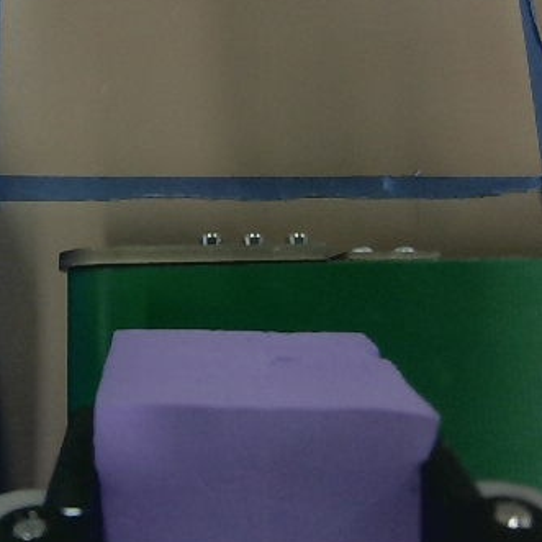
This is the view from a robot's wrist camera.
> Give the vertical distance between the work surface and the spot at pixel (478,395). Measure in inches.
2.8
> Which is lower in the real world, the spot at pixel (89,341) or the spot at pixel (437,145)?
spot at pixel (437,145)
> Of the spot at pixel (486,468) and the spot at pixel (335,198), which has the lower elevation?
spot at pixel (335,198)
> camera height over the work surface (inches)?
11.6
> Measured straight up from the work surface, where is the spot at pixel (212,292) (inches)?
2.8
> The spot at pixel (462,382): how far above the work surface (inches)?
2.8
